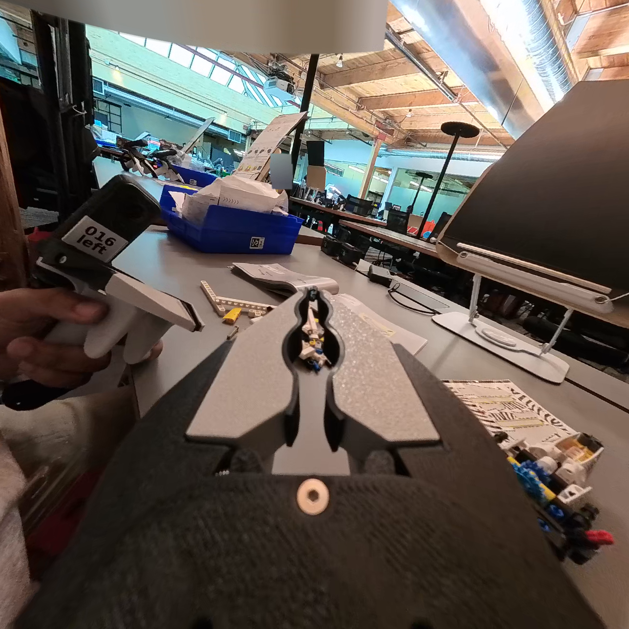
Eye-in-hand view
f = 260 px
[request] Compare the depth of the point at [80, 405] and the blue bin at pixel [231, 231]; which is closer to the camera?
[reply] point at [80, 405]
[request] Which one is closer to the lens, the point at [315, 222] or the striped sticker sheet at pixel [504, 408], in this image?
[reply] striped sticker sheet at pixel [504, 408]
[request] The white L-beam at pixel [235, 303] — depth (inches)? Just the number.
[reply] 14.3
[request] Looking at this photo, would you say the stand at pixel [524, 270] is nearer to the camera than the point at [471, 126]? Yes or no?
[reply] Yes.
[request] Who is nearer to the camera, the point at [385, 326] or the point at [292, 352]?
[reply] point at [292, 352]
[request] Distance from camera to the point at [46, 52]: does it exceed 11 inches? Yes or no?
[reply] Yes.
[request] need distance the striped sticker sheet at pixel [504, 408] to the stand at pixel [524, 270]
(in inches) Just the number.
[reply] 9.4
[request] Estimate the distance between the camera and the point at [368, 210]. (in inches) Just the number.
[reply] 133.0
